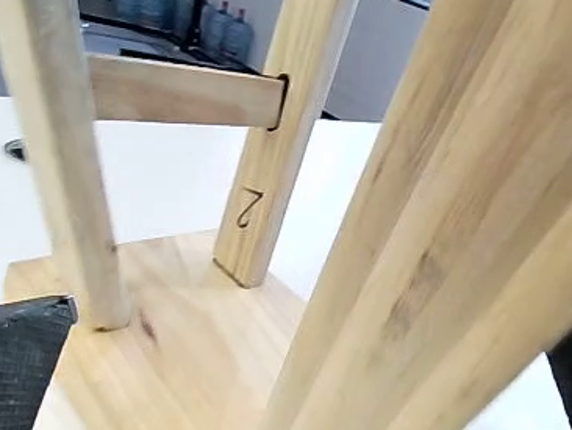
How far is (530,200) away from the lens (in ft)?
0.24

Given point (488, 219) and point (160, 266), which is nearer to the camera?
point (488, 219)

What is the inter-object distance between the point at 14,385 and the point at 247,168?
0.20 m

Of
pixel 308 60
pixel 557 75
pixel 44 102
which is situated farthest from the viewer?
pixel 308 60

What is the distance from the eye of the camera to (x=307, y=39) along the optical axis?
0.23 meters

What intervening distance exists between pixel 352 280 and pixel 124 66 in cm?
13.6

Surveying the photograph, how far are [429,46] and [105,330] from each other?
19.4 centimetres

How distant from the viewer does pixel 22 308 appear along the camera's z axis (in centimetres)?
8.5

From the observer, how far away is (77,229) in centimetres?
19.1

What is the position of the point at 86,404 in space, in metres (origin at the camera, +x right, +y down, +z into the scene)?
(-0.082, 0.078, 0.193)

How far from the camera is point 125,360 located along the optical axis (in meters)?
0.21

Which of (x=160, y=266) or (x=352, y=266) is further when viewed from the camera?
(x=160, y=266)

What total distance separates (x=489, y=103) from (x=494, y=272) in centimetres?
2.8

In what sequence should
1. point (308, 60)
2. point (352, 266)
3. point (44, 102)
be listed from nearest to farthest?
point (352, 266)
point (44, 102)
point (308, 60)

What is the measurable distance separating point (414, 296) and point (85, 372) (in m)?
0.17

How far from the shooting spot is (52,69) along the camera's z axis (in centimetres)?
15.9

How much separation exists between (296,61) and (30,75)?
0.12 metres

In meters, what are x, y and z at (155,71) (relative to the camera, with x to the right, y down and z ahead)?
(-0.051, -0.056, 0.200)

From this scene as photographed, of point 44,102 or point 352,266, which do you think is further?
point 44,102

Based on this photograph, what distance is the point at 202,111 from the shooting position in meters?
0.22

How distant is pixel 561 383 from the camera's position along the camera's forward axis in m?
0.07

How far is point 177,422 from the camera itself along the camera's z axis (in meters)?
0.19

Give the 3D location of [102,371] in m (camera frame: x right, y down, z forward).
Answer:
(-0.078, 0.067, 0.201)
